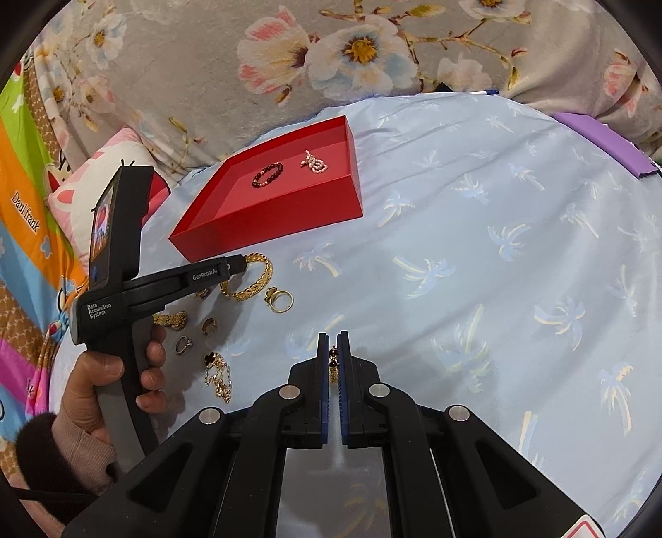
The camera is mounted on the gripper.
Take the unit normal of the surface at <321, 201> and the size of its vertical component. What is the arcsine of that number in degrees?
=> 0°
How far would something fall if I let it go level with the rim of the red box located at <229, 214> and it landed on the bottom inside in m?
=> 0.05 metres
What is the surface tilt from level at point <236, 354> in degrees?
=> 0°
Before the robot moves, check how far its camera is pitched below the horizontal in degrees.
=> 43°
